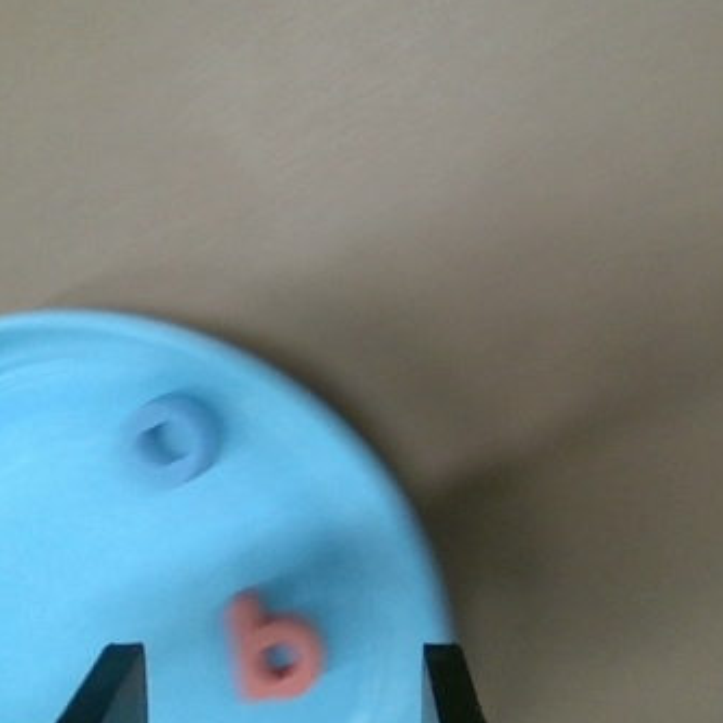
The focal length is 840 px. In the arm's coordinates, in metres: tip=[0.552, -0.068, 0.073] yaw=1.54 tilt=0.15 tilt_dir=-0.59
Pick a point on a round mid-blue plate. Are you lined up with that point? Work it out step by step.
Round mid-blue plate: pixel (40, 489)
Where the gripper would land: (318, 534)
Error right in the picture ≈ -0.081 m
Error up in the picture ≈ 0.010 m
Picture right, in the arm's axes = (cos(yaw), sin(yaw)) = (cos(1.54), sin(1.54)) = (0.031, 1.000)
Picture up, in the arm's axes = (-sin(yaw), cos(yaw)) = (-1.000, 0.031)
Move = error right · picture right + error up · picture up = -0.081 · (0.031, 1.000) + 0.010 · (-1.000, 0.031) = (-0.013, -0.081) m
Target = tip + move = (0.552, -0.068) + (-0.013, -0.081) = (0.539, -0.149) m
Length of the move = √((-0.013)² + (-0.081)²) = 0.082 m
Lined up (within 0.02 m)? 0.082 ≥ 0.02, so no
